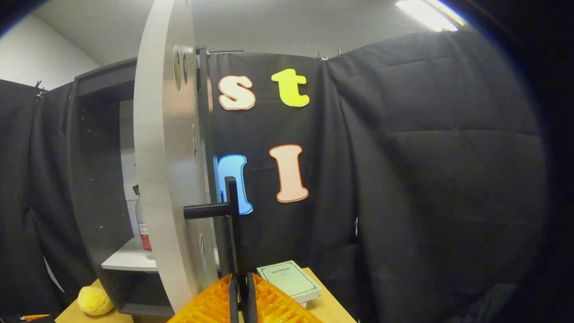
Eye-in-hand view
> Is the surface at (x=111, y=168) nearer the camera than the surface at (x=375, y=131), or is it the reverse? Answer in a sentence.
For the surface at (x=111, y=168) versus the surface at (x=375, y=131), closer to the camera is the surface at (x=111, y=168).
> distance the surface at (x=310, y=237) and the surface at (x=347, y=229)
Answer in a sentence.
The real-world distance between the surface at (x=310, y=237) and the surface at (x=347, y=229) is approximately 18.9 centimetres.
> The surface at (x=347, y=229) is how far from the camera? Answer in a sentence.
The z-distance from the camera to the surface at (x=347, y=229) is 91.6 centimetres.
